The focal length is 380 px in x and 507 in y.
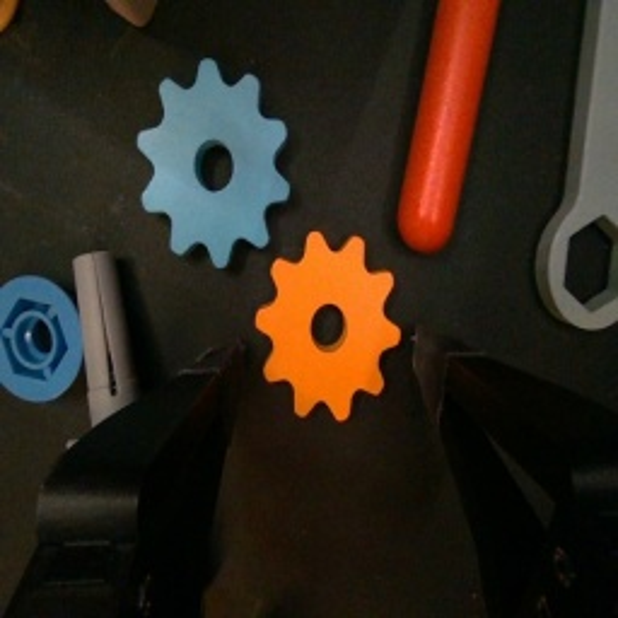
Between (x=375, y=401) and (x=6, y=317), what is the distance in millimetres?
137

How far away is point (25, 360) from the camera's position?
0.443 feet

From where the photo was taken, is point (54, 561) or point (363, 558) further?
point (363, 558)

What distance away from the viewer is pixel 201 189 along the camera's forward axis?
0.136 metres

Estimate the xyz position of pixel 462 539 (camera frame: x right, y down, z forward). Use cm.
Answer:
(6.3, 7.3, 15.8)

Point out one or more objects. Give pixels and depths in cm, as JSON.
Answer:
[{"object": "grey wrench", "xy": [582, 254], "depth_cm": 14.7}, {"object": "light blue gear", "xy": [213, 165], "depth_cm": 14.2}, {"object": "blue nut", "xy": [35, 334], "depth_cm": 14.0}, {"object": "grey bolt", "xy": [97, 327], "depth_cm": 13.1}, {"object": "orange bar", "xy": [452, 121], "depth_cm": 12.5}, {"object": "orange gear", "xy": [327, 322], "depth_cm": 14.9}]

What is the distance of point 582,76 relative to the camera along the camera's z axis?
13.8 centimetres

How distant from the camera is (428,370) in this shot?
0.133 m

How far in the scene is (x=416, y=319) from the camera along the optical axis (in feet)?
0.489

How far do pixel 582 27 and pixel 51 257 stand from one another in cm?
21.0

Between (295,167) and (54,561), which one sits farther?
(295,167)

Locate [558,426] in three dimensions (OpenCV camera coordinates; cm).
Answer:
(5.2, 1.9, 7.9)

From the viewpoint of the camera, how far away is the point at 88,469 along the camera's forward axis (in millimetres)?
73

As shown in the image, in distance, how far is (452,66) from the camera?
0.123 m

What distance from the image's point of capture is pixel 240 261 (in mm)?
146

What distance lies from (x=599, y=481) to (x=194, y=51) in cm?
15.2

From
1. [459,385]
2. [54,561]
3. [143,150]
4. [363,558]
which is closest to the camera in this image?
[54,561]

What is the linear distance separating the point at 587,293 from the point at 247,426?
0.463 feet
